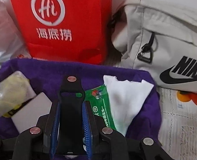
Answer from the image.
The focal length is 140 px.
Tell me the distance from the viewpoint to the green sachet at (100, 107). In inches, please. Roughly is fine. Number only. 9
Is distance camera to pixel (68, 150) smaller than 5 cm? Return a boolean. False
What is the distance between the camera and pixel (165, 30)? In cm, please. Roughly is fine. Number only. 23
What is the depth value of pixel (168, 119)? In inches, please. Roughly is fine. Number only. 10
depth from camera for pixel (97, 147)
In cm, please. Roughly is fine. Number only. 7
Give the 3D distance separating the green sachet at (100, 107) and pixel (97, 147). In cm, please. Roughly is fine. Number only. 15
